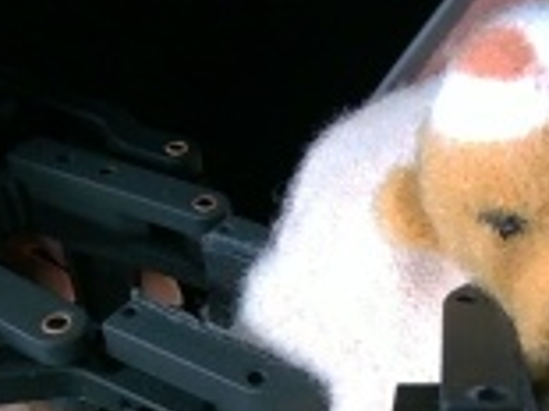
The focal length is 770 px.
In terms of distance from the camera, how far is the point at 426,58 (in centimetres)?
37.7

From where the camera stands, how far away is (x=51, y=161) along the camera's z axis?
183mm

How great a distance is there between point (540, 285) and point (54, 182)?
0.123 m

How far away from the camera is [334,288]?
126 millimetres

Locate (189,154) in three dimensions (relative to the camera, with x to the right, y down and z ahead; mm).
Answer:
(-18, -12, 191)

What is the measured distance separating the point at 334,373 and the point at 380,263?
0.79 inches

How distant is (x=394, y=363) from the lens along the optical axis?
0.116 m

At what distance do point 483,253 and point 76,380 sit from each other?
0.266ft

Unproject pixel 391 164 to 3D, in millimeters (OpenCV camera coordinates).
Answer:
(19, -7, 125)

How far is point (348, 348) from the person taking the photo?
0.122 m

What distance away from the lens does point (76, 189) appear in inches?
7.28

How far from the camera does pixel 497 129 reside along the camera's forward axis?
0.301 ft

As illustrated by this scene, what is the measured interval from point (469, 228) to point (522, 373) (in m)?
0.024

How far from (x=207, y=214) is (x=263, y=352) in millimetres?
43

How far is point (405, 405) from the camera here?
0.084 m

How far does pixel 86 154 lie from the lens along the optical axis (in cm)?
18.7

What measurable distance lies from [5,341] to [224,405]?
0.038 meters

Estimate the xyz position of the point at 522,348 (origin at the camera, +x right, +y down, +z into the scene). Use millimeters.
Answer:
(30, 17, 89)
